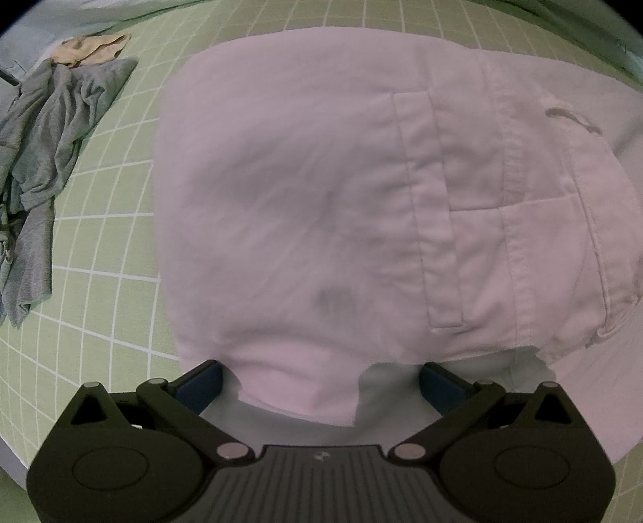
[request] Where along the depth axis is the spot at column 430, row 374, counting from the camera? (Unit: inches)
[reply] 4.8 inches
[request] Where along the depth axis is the green worktop at column 101, row 250, counting from the camera? (Unit: inches)
[reply] 7.4 inches
[request] Where along the depth axis is the spot at column 445, row 379, counting from the camera? (Unit: inches)
[reply] 4.3 inches
[request] Where along the depth axis is the spot at column 133, row 343, counting from the camera? (Unit: inches)
[reply] 6.8 inches
[request] Where along the depth axis is the spot at column 130, row 336, counting from the camera? (Unit: inches)
[reply] 6.8 inches
[request] Where along the depth axis is the spot at column 74, row 362, counting from the camera? (Unit: inches)
[reply] 6.9 inches
[request] Roughly how much farther back than the spot at column 460, row 336 is the spot at column 78, row 300? (Unit: inches)
[reply] 2.5 inches
[request] how far apart the green worktop at column 101, row 250 and the spot at column 430, row 374
(Unit: inches)
[reply] 9.4 inches
